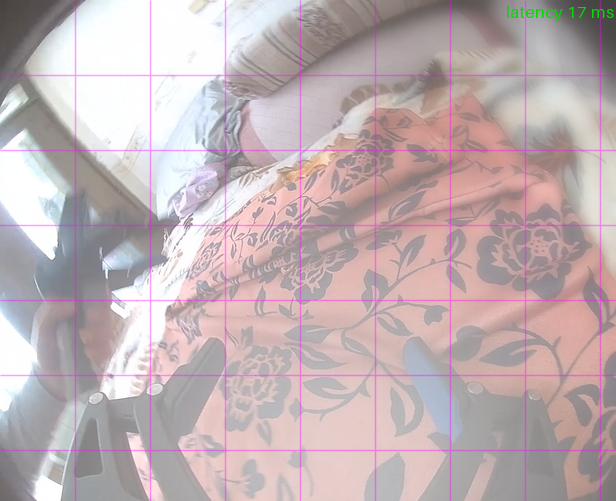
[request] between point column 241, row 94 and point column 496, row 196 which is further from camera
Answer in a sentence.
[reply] I'd go with point column 241, row 94.
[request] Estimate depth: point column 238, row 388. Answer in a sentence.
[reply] The camera is 154 millimeters from point column 238, row 388.
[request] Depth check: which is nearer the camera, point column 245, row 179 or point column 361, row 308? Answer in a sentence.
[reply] Point column 361, row 308 is closer to the camera.
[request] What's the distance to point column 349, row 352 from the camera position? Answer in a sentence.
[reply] I'd estimate 124 millimeters.
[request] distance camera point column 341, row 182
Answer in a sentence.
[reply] I'd estimate 226 millimeters.
